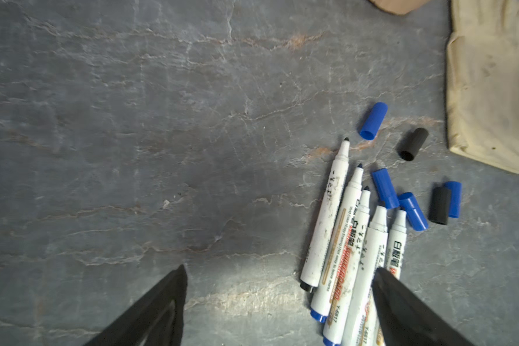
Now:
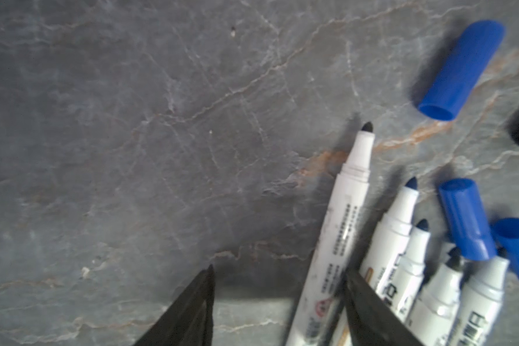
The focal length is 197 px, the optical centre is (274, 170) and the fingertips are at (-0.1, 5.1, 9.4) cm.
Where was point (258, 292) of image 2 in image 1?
[280, 228]
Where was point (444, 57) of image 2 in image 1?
[367, 114]
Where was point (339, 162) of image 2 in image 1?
[326, 153]
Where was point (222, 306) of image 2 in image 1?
[256, 237]
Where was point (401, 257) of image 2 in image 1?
[358, 203]
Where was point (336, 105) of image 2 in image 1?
[324, 126]
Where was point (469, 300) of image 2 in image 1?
[393, 235]
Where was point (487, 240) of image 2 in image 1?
[395, 197]
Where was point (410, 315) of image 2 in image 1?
[365, 237]
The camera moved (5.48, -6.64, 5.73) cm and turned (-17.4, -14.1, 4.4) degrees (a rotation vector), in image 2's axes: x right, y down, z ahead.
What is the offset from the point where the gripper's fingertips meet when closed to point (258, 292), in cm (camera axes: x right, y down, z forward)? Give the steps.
Match in image 1: (280, 228)
Lens distortion: small
Without the rotation = (280, 228) rotated by (17.4, 14.1, -4.4) degrees = (331, 165)
Parallax in y = 165 - 292 = -127 px
Pixels from centre = 165 - 170 = -5 px
Depth = (focal length * move down - pixels from centre * move ahead) / parallax = (197 * (-6.64) - (-5) * 5.73) / (-127) = (-1308.08 - (-28.65)) / (-127) = -1279.43 / (-127) = 10.1 cm
Right of the camera ≈ -0.8 cm
Down from the camera ≈ 5.9 cm
From the fingertips = (right, down, depth) - fingertips = (-0.8, 5.9, 10.1) - (-0.1, 5.1, 9.4) = (-0.7, 0.8, 0.7) cm
Between the fingers? maybe
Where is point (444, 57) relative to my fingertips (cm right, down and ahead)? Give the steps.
Match in image 1: (367, 114)
Lens distortion: small
Without the rotation = (367, 114) rotated by (17.4, 14.1, -4.4) degrees = (452, 9)
Parallax in y = 9 - 57 = -48 px
Pixels from centre = 9 - 170 = -161 px
Depth = (focal length * move down - pixels from centre * move ahead) / parallax = (197 * (-6.64) - (-161) * 5.73) / (-48) = (-1308.08 - (-922.53)) / (-48) = -385.55 / (-48) = 8.0 cm
Right of the camera ≈ 6.9 cm
Down from the camera ≈ -4.3 cm
From the fingertips = (right, down, depth) - fingertips = (6.9, -4.3, 8.0) - (-0.1, 5.1, 9.4) = (7.0, -9.4, -1.4) cm
Between the fingers? no
